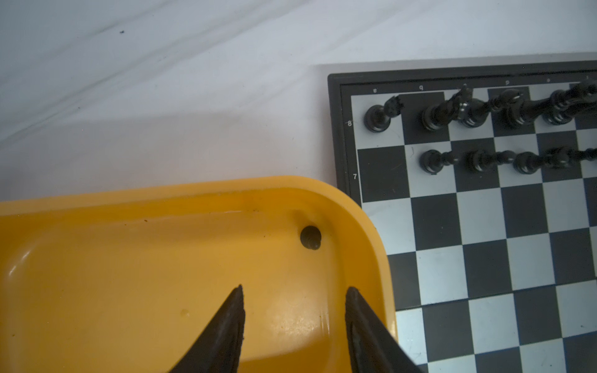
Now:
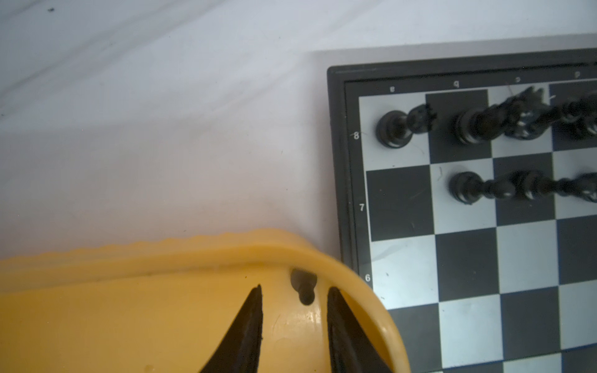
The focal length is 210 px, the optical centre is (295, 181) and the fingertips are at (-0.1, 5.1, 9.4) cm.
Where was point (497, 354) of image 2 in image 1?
[464, 294]
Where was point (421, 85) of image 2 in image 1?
[396, 88]
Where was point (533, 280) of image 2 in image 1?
[487, 234]
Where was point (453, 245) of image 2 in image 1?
[424, 206]
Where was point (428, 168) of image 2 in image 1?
[403, 148]
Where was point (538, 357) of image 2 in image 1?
[495, 296]
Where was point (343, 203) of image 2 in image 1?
[341, 173]
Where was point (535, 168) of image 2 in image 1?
[481, 148]
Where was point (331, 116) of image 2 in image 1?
[331, 109]
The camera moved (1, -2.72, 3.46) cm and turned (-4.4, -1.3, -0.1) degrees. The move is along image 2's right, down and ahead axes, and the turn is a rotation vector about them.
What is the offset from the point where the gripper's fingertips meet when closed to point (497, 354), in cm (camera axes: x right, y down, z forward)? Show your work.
Same point in image 1: (464, 294)
Lens distortion: small
With the camera's turn undone = (464, 294) rotated by (4.4, 1.3, 0.1) degrees = (465, 276)
Disparity in y = 276 − 354 = -78 px
Pixels from centre = 276 − 181 = 95 px
Depth = (focal length × move down − pixels from centre × move ahead) / disparity = (210 × (-2.72) − 95 × 3.46) / (-78) = (-571.2 − 328.7) / (-78) = -899.9 / (-78) = 11.5 cm
Right of the camera ≈ 11.1 cm
Down from the camera ≈ 8.9 cm
From the fingertips = (right, down, depth) − fingertips = (11.1, 8.9, 11.5) − (-0.1, 5.1, 9.4) = (11.2, 3.8, 2.1) cm
Between the fingers? no
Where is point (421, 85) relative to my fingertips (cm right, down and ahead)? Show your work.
Same point in image 1: (396, 88)
Lens distortion: small, but non-square pixels can throw off triangulation
Depth by eye ≈ 11.1 cm
Right of the camera ≈ 6.7 cm
Down from the camera ≈ -4.7 cm
From the fingertips = (right, down, depth) − fingertips = (6.7, -4.7, 11.1) − (-0.1, 5.1, 9.4) = (6.8, -9.8, 1.7) cm
Between the fingers? no
